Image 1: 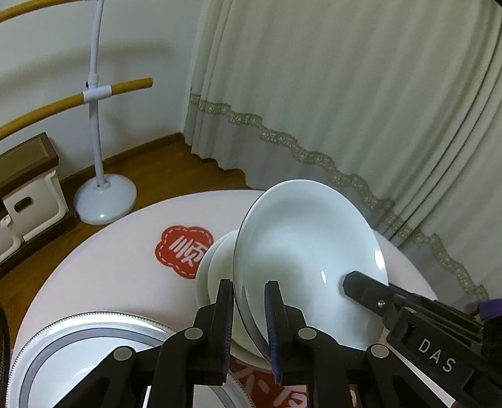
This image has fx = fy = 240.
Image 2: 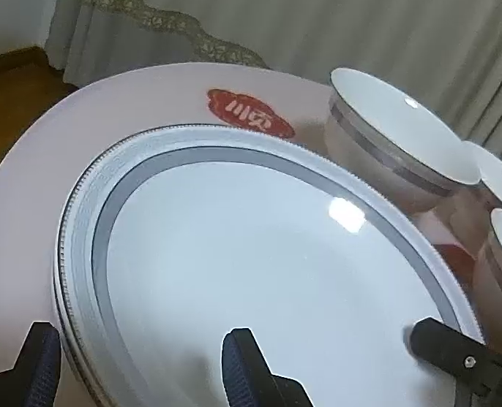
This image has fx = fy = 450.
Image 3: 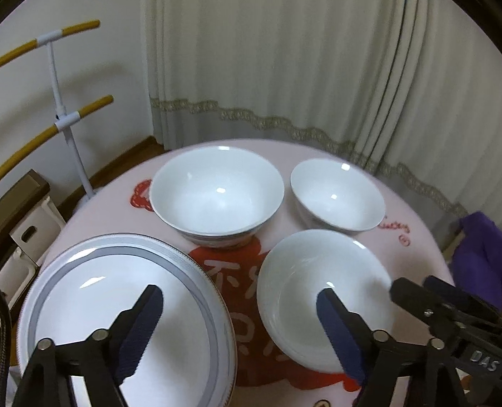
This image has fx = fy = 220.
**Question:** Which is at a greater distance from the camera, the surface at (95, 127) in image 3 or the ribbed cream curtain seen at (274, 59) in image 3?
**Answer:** surface at (95, 127) in image 3

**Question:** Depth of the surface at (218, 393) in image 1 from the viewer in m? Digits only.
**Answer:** 0.143

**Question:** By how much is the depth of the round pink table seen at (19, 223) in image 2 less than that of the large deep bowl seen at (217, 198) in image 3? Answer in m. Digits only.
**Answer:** 0.114

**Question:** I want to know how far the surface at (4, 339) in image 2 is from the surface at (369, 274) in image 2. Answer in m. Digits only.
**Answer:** 0.170

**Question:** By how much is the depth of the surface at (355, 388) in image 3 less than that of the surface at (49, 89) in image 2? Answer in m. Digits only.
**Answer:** 1.508

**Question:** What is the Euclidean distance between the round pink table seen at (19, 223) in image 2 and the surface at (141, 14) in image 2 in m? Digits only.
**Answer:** 1.483

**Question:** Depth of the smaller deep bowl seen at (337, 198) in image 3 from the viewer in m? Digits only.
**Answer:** 0.345

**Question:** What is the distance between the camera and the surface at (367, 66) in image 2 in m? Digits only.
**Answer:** 1.319

